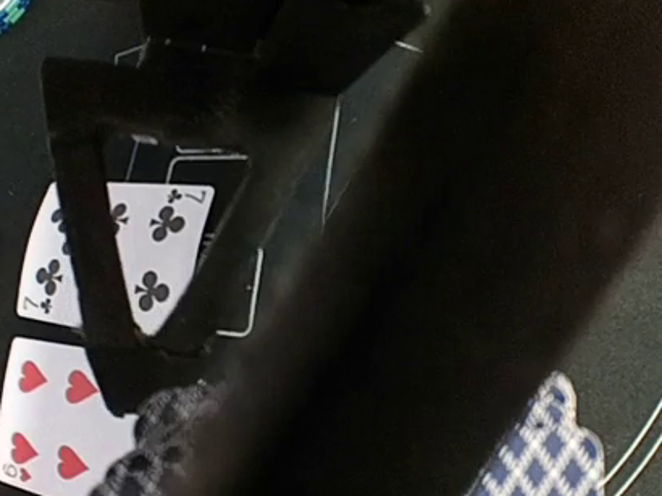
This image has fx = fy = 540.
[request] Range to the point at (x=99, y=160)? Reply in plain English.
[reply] It's about 10.6 centimeters away.
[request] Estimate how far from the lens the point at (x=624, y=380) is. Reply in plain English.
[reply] Somewhere near 15.4 centimeters.
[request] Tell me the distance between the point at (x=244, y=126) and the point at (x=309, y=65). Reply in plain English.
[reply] Estimated: 2.1 centimeters.
